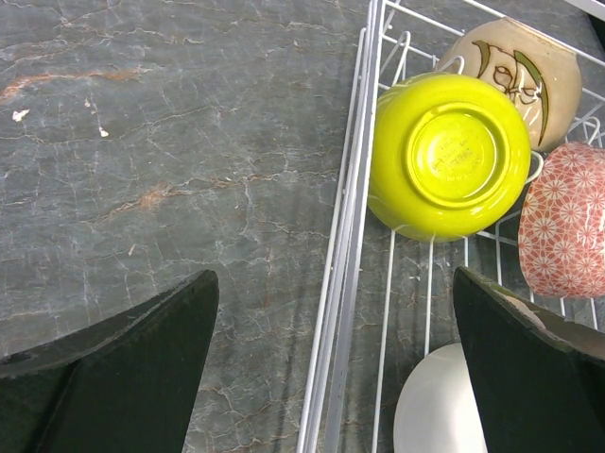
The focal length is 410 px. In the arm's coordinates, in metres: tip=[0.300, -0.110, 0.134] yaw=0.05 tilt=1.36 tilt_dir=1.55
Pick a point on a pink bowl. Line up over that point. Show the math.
Pink bowl: pixel (584, 219)
Where the gripper would land: (271, 341)
Error right in the picture ≈ 0.169 m
Error up in the picture ≈ 0.064 m
Picture right, in the arm's axes = (cos(yaw), sin(yaw)) = (cos(0.05), sin(0.05)) = (0.999, 0.050)
Picture up, in the arm's axes = (-sin(yaw), cos(yaw)) = (-0.050, 0.999)
Move = error right · picture right + error up · picture up = 0.169 · (0.999, 0.050) + 0.064 · (-0.050, 0.999) = (0.166, 0.072) m
Goal = tip + move = (0.300, -0.110) + (0.166, 0.072) = (0.466, -0.038) m
Length of the move = √(0.166² + 0.072²) = 0.181 m
Lined up before moving (within 0.02 m)? 0.181 ≥ 0.02, so no
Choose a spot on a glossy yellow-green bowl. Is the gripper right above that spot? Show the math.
Glossy yellow-green bowl: pixel (449, 151)
Where the gripper would land: (271, 341)
Error right in the picture ≈ 0.075 m
Error up in the picture ≈ 0.088 m
Picture right, in the arm's axes = (cos(yaw), sin(yaw)) = (cos(0.05), sin(0.05)) = (0.999, 0.050)
Picture up, in the arm's axes = (-sin(yaw), cos(yaw)) = (-0.050, 0.999)
Move = error right · picture right + error up · picture up = 0.075 · (0.999, 0.050) + 0.088 · (-0.050, 0.999) = (0.071, 0.092) m
Goal = tip + move = (0.300, -0.110) + (0.071, 0.092) = (0.371, -0.018) m
Length of the move = √(0.071² + 0.092²) = 0.116 m
Lined up (within 0.02 m)? 0.116 ≥ 0.02, so no
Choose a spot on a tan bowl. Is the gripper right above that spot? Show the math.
Tan bowl: pixel (518, 66)
Where the gripper would land: (271, 341)
Error right in the picture ≈ 0.130 m
Error up in the picture ≈ 0.163 m
Picture right, in the arm's axes = (cos(yaw), sin(yaw)) = (cos(0.05), sin(0.05)) = (0.999, 0.050)
Picture up, in the arm's axes = (-sin(yaw), cos(yaw)) = (-0.050, 0.999)
Move = error right · picture right + error up · picture up = 0.130 · (0.999, 0.050) + 0.163 · (-0.050, 0.999) = (0.122, 0.169) m
Goal = tip + move = (0.300, -0.110) + (0.122, 0.169) = (0.422, 0.059) m
Length of the move = √(0.122² + 0.169²) = 0.208 m
Lined up (within 0.02 m)? 0.208 ≥ 0.02, so no
